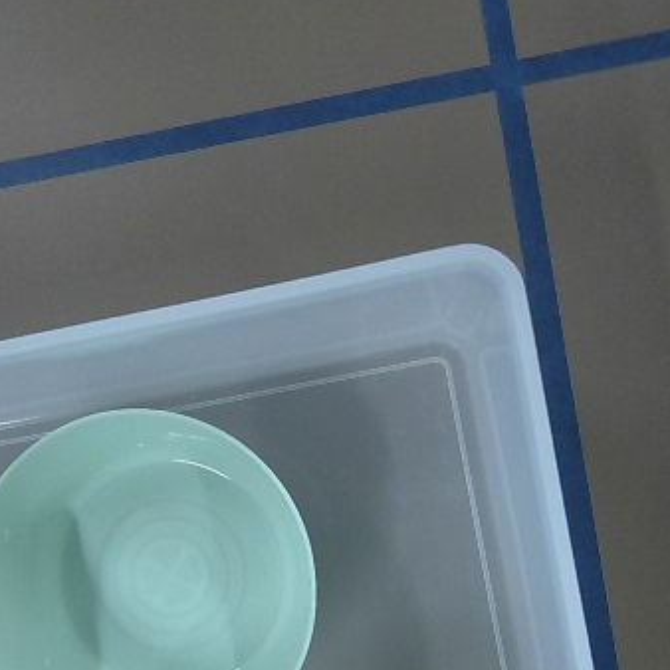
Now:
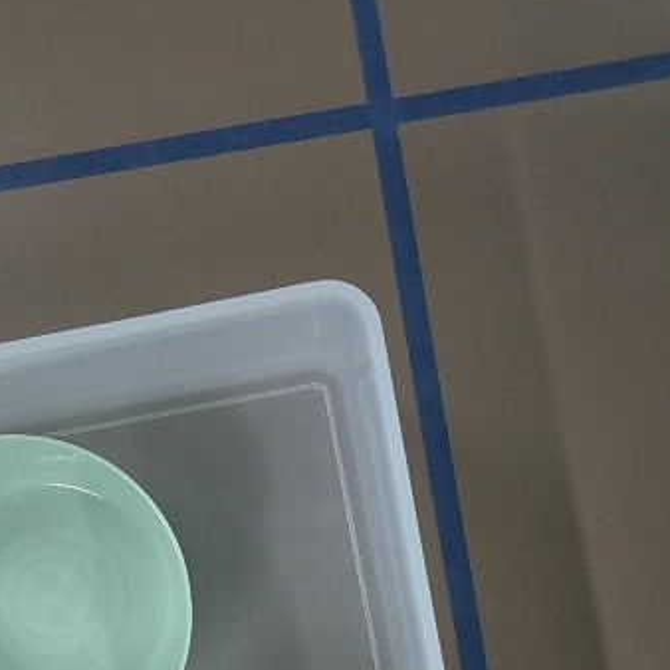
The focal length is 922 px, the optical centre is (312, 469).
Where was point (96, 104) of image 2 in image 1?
[212, 73]
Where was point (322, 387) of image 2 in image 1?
[442, 361]
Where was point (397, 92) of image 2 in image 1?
[522, 52]
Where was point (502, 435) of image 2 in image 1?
[634, 410]
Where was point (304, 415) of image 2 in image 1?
[424, 389]
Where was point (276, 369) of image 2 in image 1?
[397, 343]
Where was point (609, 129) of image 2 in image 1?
out of view
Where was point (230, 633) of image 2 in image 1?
[349, 612]
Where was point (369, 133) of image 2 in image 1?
[493, 97]
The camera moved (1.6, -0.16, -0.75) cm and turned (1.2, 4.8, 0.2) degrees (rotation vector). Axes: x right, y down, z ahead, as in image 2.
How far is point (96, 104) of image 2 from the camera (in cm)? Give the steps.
Match in image 1: (212, 73)
Lens distortion: small
Without the rotation = (212, 73) rotated by (-1.2, -4.8, -0.2) degrees = (133, 91)
Disparity in x = 133 − 96 = 37 px
Pixels from centre = 133 − 312 = -179 px
Depth = (focal length × move right − pixels from centre × move ahead) ÷ disparity = (922 × 1.6 − (-179) × (-0.75)) ÷ 37 = (1475.2 − 134.25) ÷ 37 = 1340.95 ÷ 37 = 36.2 cm
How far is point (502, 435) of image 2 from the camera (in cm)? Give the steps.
Match in image 1: (634, 410)
Lens distortion: small
Without the rotation = (634, 410) rotated by (-1.2, -4.8, -0.2) degrees = (549, 430)
Disparity in x = 549 − 502 = 47 px
Pixels from centre = 549 − 312 = 237 px
Depth = (focal length × move right − pixels from centre × move ahead) ÷ disparity = (922 × 1.6 − 237 × (-0.75)) ÷ 47 = (1475.2 − (-177.75)) ÷ 47 = 1652.95 ÷ 47 = 35.2 cm
